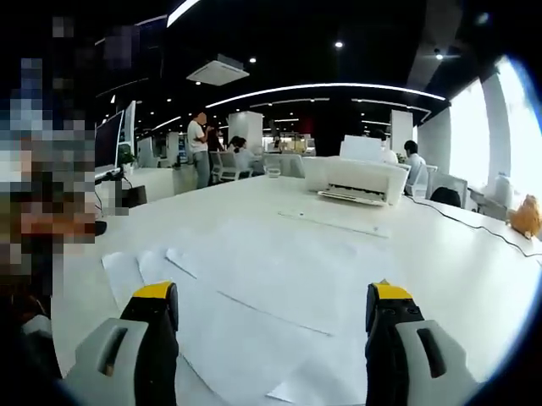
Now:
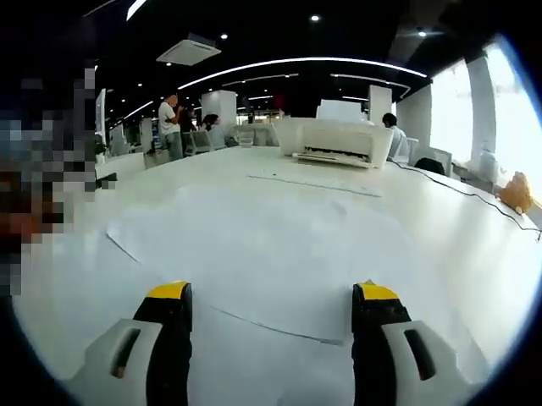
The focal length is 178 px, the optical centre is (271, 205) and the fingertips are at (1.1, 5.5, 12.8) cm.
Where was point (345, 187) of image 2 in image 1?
[360, 227]
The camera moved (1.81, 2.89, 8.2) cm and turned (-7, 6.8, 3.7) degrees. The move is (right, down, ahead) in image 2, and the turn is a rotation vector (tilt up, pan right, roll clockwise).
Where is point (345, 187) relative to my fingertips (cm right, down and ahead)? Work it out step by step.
Same point in image 1: (360, 227)
Lens distortion: too large to triangulate
Estimated depth: about 33.0 cm
Right of the camera: about 14.7 cm
Down from the camera: about -3.5 cm
From the fingertips = (right, down, depth) - fingertips = (14.7, -3.5, 33.0) - (1.1, 5.5, 12.8) = (13.6, -9.0, 20.2) cm
Between the fingers? no
